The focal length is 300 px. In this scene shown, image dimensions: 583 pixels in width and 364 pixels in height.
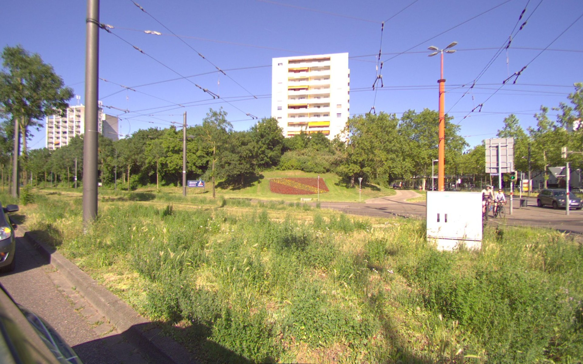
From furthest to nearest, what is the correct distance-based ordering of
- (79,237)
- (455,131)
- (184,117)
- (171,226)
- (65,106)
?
(455,131) → (184,117) → (65,106) → (171,226) → (79,237)

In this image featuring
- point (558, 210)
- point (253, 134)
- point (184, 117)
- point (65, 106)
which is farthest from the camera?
point (253, 134)

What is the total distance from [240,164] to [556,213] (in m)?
37.3

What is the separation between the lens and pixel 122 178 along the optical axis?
73.1m

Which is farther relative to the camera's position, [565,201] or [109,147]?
[109,147]

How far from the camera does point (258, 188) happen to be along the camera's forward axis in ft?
158

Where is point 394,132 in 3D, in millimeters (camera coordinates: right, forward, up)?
(26135, 73553, 11578)

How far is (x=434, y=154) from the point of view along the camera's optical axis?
223 ft

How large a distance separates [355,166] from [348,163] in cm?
190

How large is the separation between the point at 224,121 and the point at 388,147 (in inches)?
2051

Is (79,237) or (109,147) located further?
(109,147)

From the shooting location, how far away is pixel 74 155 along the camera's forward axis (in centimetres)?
5177

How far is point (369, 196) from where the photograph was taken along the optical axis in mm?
46270

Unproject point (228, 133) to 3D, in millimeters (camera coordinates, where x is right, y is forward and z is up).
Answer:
(-4972, 25832, 3960)

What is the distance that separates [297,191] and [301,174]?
9.59 m

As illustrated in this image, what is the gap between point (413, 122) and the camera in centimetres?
7171

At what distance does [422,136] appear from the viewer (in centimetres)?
7116

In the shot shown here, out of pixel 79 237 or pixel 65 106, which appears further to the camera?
pixel 65 106

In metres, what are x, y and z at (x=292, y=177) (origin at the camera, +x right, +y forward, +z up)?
(0.93, 52.36, 0.63)

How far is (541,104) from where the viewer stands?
45.4 metres

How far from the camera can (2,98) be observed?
585 inches

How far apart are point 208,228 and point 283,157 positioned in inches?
1863

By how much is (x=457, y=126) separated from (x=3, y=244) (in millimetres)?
80268
